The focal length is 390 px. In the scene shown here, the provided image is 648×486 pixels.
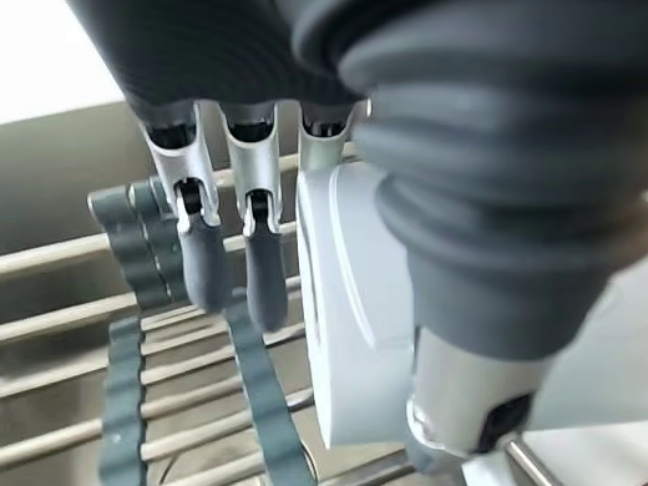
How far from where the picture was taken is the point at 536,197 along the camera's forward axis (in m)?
0.047

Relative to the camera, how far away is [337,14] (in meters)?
0.051

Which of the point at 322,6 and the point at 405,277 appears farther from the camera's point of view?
the point at 405,277

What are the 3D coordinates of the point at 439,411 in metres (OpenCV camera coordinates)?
(0.022, 0.032, 0.070)

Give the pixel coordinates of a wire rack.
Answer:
(30, 386)

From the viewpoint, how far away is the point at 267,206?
0.474 ft

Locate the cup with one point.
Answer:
(355, 312)

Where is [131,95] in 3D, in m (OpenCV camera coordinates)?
(-0.041, -0.031, 0.085)

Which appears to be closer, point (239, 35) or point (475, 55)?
point (475, 55)

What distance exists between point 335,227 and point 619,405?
0.079m

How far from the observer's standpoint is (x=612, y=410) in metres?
0.089

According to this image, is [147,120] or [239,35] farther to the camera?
[147,120]

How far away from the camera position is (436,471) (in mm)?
79

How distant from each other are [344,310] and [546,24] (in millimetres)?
59

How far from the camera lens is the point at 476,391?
0.213 ft

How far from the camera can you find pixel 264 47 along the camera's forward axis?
0.073 m

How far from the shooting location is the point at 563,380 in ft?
0.278

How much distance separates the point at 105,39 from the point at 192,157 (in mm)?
58

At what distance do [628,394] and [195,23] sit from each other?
117mm
